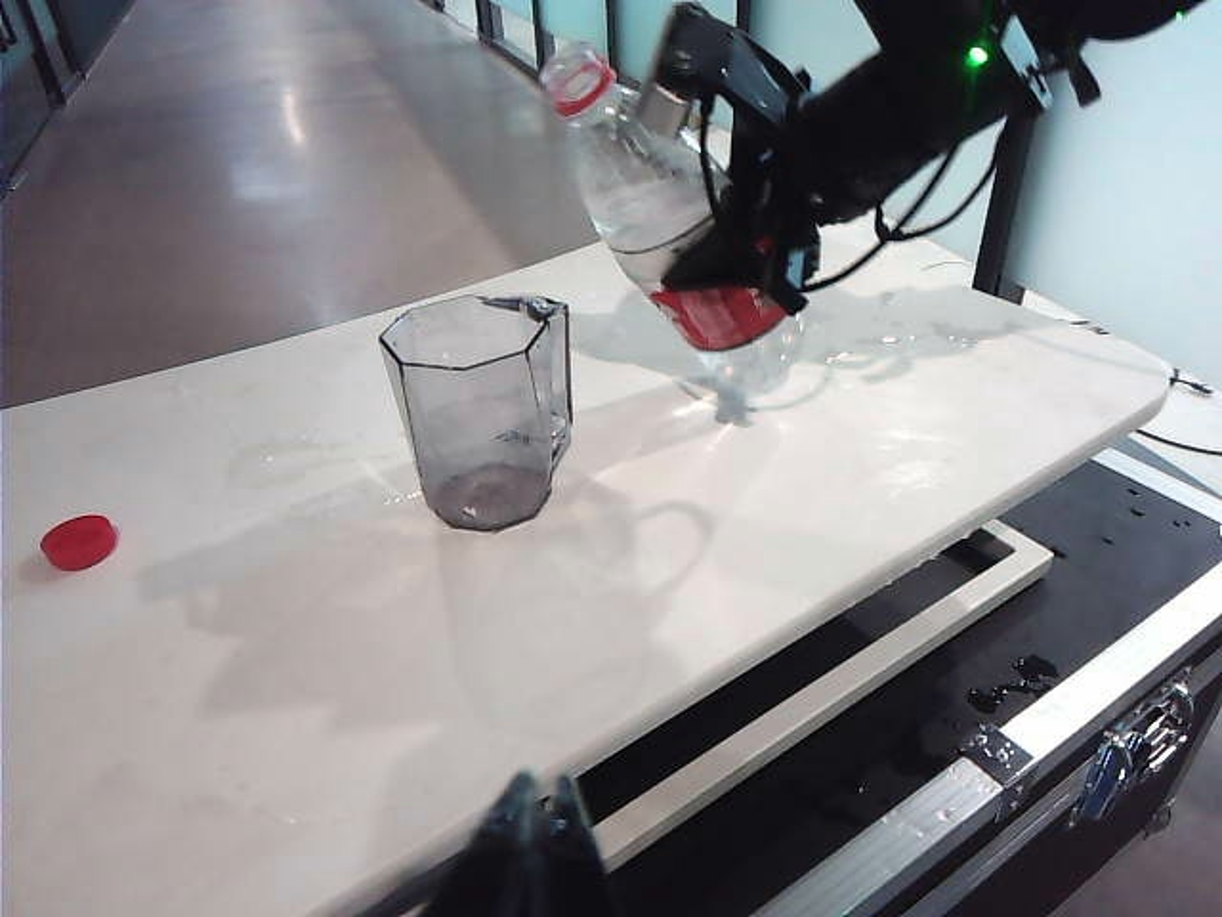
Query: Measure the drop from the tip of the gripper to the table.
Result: 20.2 centimeters.
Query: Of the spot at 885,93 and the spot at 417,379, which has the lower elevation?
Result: The spot at 417,379.
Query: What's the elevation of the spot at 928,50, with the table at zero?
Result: 21.3 centimeters.
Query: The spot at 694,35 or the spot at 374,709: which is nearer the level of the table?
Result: The spot at 374,709.
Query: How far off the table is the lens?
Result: 28.8 centimeters.
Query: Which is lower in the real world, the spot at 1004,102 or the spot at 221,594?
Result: The spot at 221,594.
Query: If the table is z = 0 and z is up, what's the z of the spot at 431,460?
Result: 4.2 centimeters.
